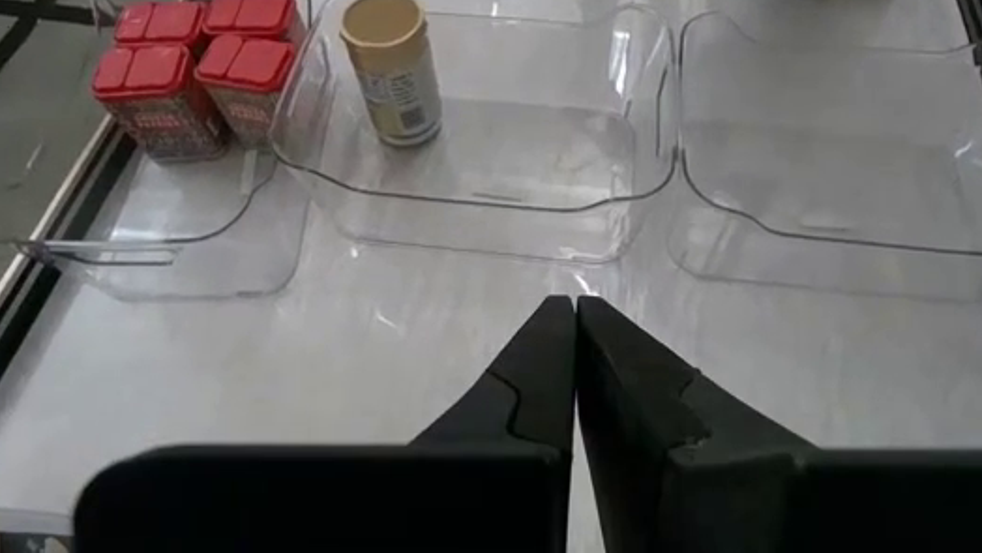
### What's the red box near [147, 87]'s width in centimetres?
about 6.9 cm

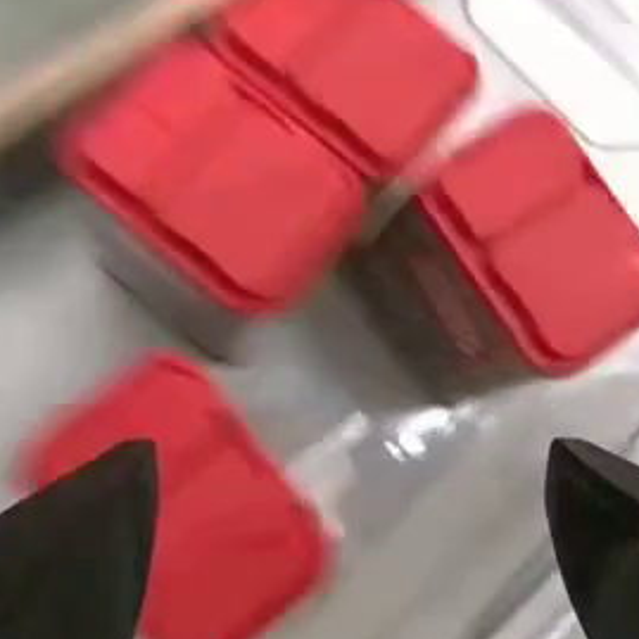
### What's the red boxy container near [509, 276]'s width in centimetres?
about 5.9 cm

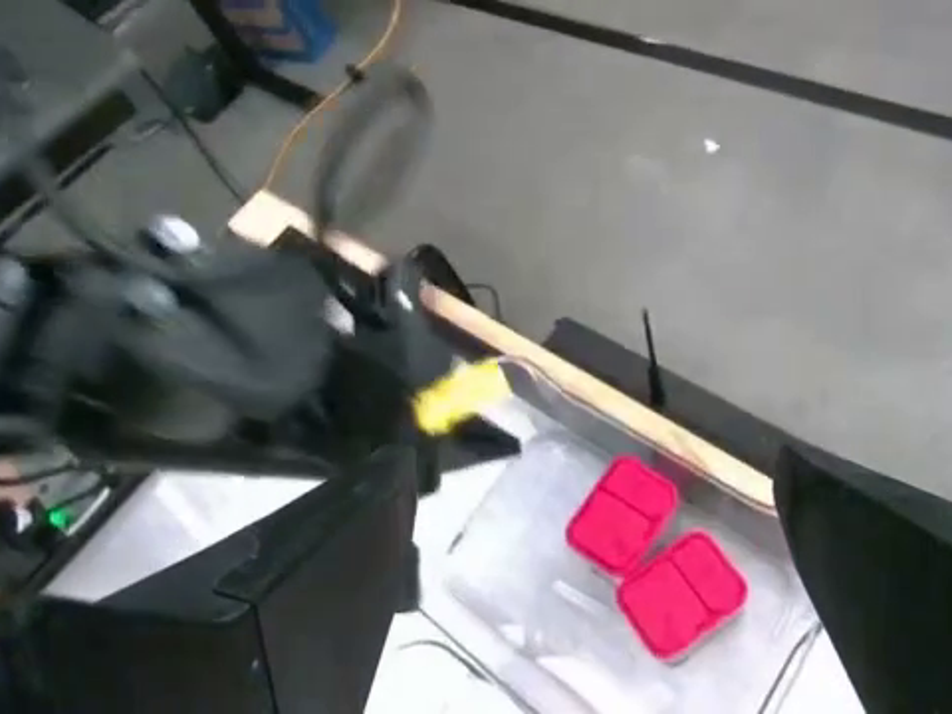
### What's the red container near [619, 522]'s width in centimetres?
about 4.5 cm

